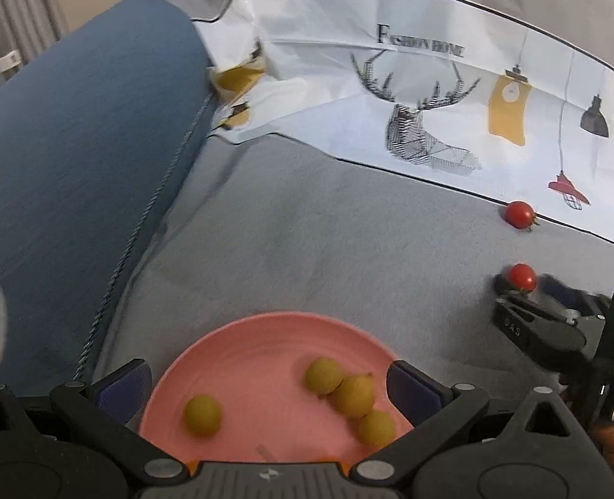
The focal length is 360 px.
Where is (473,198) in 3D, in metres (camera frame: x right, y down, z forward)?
(0.192, -0.060, 0.382)

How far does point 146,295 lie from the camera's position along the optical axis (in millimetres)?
260

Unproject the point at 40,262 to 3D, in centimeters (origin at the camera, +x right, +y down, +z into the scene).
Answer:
(-15.8, 0.5, 17.3)

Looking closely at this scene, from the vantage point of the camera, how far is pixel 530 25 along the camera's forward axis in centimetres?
36.0

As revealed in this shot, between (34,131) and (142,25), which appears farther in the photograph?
(142,25)

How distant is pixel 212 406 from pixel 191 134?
0.286 meters

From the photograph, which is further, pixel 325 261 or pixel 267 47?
pixel 267 47

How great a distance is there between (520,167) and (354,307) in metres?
0.321

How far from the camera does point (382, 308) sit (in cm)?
29.9

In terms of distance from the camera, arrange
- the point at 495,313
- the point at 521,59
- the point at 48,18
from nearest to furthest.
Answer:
the point at 495,313 → the point at 521,59 → the point at 48,18

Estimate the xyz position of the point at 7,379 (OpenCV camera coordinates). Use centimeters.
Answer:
(-16.2, 6.8, 13.6)

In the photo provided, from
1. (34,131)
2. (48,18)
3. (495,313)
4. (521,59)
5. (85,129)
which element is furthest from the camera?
(48,18)

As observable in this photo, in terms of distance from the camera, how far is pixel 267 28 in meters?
0.420

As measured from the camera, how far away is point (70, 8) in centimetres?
57.1

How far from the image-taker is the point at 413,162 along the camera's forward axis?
40.7 cm

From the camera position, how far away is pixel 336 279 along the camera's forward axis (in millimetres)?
311

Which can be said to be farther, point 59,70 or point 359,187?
point 359,187

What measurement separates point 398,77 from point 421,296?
0.316 meters

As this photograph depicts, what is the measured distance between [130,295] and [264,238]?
5.00 inches

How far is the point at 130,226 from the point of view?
27.4 centimetres

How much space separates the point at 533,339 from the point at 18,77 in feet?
1.571

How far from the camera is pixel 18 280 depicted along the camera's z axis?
15.4 cm

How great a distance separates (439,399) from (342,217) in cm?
26.3
